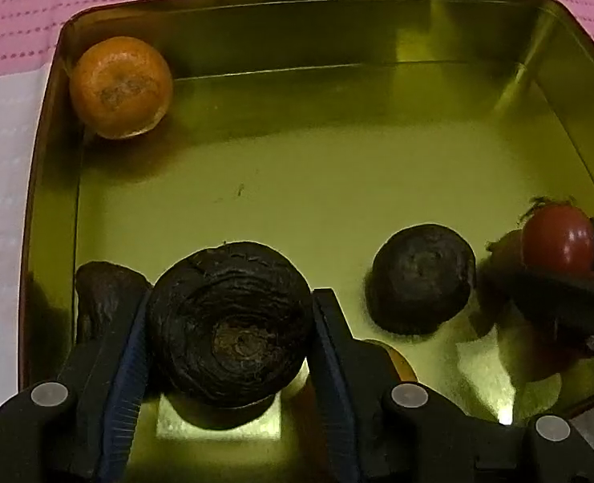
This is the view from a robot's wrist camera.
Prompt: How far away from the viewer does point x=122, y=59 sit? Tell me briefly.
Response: Point x=122, y=59 is at a depth of 17.3 centimetres.

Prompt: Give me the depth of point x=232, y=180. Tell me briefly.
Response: From where the picture was taken, point x=232, y=180 is about 19.6 centimetres away.

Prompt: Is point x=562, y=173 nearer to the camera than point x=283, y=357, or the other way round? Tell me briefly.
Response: Depth-wise, of point x=283, y=357 and point x=562, y=173, the nearer is point x=283, y=357.

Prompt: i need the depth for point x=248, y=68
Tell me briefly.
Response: Along the camera's viewing axis, point x=248, y=68 is 21.9 centimetres out.

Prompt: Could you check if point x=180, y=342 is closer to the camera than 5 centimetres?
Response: No.

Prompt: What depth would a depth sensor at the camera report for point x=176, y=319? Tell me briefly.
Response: The z-distance from the camera to point x=176, y=319 is 10.6 centimetres.

